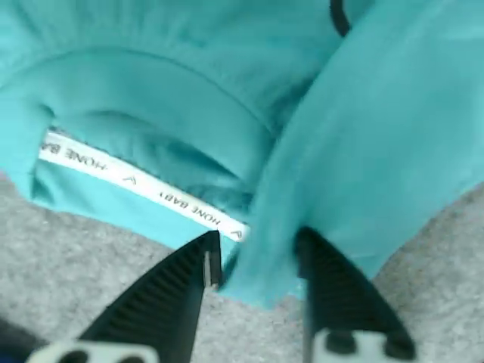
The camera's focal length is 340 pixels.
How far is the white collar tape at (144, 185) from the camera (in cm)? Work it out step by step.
Physical size ≈ 7.8 cm
Edges: (42, 143), (247, 229)
Size in pixels = √((247 - 42)² + (229 - 143)²) = 222 px
Distance = focal length × physical size / size in pixels = 340 × 7.8 / 222 = 11.9 cm
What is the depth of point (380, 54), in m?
0.11
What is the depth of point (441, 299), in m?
0.18
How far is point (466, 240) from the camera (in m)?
0.17
